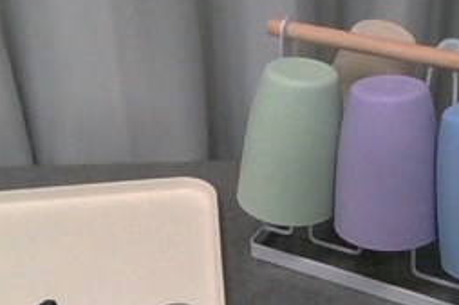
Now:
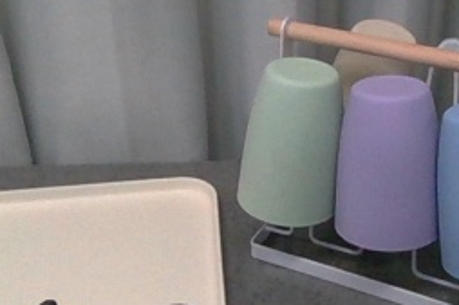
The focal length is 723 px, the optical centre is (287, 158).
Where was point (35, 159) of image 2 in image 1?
[35, 159]
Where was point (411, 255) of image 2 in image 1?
[410, 254]
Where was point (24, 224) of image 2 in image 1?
[24, 224]
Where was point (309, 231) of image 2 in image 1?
[309, 231]
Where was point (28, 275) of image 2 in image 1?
[28, 274]
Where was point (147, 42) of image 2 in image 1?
[147, 42]
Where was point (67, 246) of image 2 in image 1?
[68, 245]
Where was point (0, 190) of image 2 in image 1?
[1, 190]
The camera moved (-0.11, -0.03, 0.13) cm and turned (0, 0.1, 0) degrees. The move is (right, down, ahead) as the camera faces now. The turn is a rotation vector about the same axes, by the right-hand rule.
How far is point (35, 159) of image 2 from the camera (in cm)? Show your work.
In image 1: (35, 159)
Lens distortion: small
Without the rotation = (35, 159) rotated by (0, -0.1, 0) degrees = (34, 159)
Shift in x = 34 - 35 = -1 px, too small to triangulate
Estimated depth ≈ 72.8 cm
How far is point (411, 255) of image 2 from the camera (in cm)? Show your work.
In image 1: (410, 254)
Lens distortion: small
Without the rotation = (410, 254) rotated by (0, -0.1, 0) degrees = (409, 254)
Shift in x = 409 - 411 = -2 px, too small to triangulate
Estimated depth ≈ 56.7 cm
